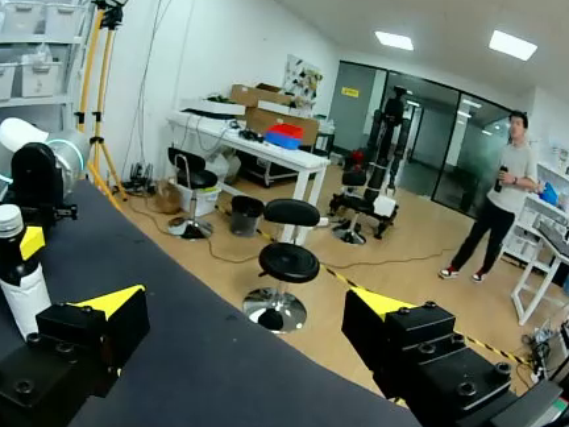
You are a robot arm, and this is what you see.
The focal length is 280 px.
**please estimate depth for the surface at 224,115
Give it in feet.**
7.0

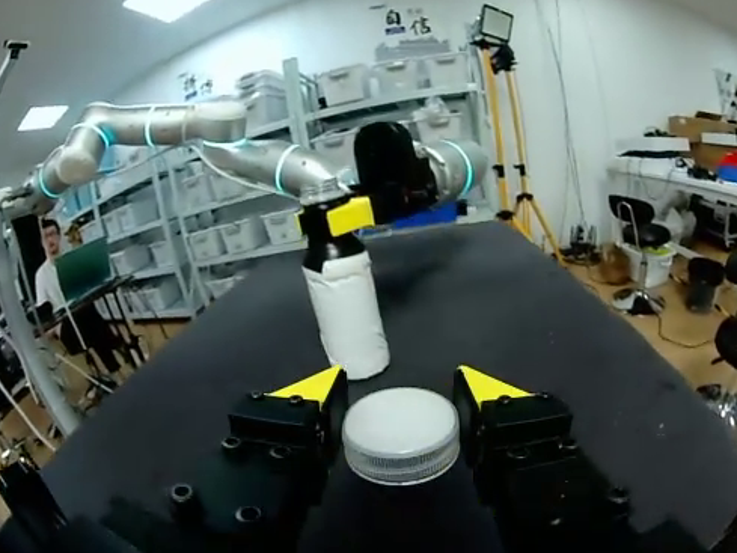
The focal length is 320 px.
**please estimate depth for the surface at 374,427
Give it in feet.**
0.3

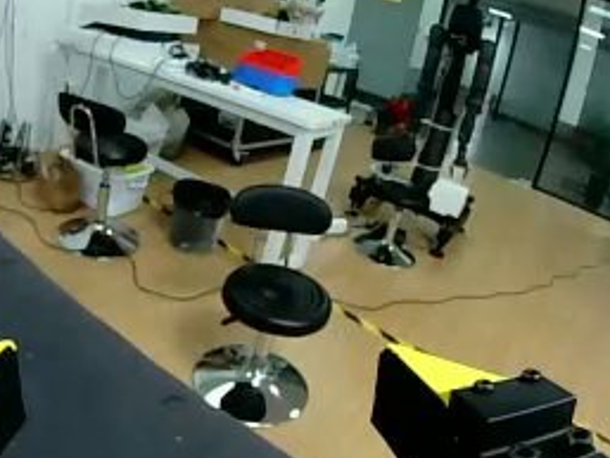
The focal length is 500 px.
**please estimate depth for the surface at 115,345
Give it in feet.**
1.5

